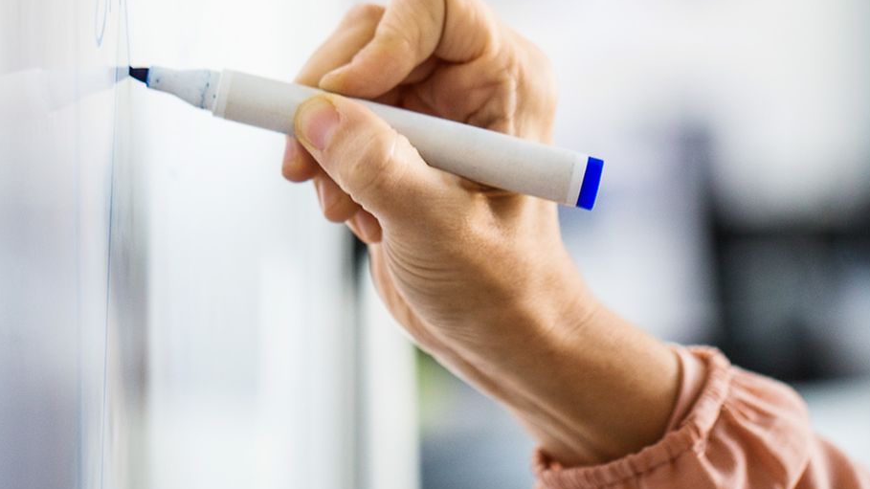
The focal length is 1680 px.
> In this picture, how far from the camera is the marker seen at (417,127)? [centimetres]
37.9 cm.
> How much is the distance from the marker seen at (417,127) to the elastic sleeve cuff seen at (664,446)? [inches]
5.2 in.
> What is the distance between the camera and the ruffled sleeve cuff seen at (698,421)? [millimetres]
461 mm.
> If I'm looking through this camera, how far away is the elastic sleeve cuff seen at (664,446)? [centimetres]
45.8 cm.
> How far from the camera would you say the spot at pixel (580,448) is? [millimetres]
468 mm.
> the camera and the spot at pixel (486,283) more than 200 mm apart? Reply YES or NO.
YES.
